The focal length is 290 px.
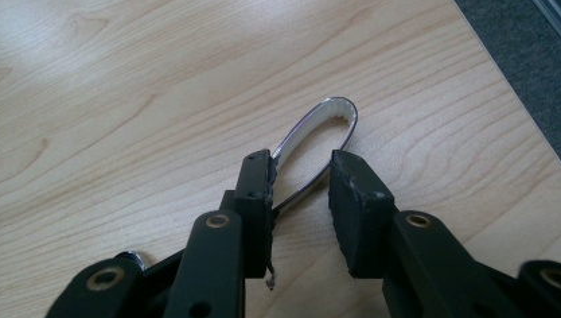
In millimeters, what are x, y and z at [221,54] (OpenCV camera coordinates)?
(-30, -53, 148)

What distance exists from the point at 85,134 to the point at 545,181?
204 mm

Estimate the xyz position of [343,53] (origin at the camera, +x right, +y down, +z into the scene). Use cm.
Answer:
(2.9, -4.9, 13.5)

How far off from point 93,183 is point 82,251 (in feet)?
0.103

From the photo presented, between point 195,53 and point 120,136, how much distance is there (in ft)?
0.188

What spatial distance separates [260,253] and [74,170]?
0.123m

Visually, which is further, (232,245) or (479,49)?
(479,49)

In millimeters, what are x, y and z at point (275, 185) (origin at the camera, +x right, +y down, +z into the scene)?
(-2, 11, 125)

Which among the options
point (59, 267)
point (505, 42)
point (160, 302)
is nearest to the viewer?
point (160, 302)

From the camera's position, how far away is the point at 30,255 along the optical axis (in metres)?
0.137

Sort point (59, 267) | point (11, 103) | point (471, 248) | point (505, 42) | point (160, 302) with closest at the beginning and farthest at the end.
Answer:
1. point (160, 302)
2. point (471, 248)
3. point (59, 267)
4. point (11, 103)
5. point (505, 42)

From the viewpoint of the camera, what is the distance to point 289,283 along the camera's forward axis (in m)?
0.114

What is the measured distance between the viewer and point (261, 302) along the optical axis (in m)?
0.114

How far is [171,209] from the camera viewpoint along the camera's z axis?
0.429 feet

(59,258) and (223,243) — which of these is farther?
(59,258)

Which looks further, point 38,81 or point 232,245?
point 38,81

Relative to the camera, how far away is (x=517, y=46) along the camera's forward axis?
30.11 inches

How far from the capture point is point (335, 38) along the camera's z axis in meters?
0.138

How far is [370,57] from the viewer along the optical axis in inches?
5.21

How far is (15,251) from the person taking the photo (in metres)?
0.139

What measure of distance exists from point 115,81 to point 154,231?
0.085 m

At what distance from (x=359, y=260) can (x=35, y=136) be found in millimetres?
177

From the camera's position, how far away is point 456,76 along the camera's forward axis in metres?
0.123
